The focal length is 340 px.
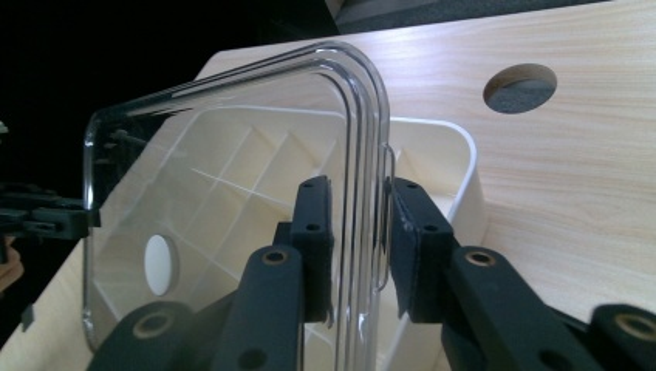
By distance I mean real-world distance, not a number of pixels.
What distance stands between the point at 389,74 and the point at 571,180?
0.19m

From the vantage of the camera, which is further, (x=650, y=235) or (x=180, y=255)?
(x=180, y=255)

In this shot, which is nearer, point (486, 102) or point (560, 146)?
point (560, 146)

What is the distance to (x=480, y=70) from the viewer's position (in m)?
0.28

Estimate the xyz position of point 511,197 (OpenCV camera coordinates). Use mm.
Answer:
(120, 7, 217)

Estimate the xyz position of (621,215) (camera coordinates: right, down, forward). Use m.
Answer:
(0.161, 0.016, 0.183)

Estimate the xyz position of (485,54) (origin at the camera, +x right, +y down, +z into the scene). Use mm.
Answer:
(136, -113, 286)

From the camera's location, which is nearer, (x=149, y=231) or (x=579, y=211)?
(x=579, y=211)

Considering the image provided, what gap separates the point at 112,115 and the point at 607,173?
1.174 feet

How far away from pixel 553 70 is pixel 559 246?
13.7cm

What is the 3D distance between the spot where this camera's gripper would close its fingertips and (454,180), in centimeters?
13.1

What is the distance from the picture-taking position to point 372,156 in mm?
94

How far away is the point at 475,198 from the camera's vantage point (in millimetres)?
183

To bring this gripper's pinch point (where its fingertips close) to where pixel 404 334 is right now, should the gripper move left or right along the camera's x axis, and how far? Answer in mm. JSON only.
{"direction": "right", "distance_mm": 25}

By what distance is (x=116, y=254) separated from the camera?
0.28m

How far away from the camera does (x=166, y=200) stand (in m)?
0.28

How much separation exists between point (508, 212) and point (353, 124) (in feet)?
0.54

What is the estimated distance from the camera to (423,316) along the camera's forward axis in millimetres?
78

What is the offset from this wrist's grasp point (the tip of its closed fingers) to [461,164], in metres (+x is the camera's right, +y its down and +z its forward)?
(0.070, -0.021, 0.085)

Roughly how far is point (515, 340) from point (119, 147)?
0.32 meters

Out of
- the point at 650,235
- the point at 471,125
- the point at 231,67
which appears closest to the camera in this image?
the point at 650,235

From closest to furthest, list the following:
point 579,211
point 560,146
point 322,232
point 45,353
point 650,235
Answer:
point 322,232, point 650,235, point 579,211, point 560,146, point 45,353

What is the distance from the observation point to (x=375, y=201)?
9.3 cm

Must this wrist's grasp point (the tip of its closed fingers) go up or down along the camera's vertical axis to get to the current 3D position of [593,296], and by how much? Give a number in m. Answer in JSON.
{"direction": "down", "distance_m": 0.049}

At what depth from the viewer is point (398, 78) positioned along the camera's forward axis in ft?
1.08

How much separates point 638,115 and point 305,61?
21.7 cm

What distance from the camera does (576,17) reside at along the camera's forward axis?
0.842 ft
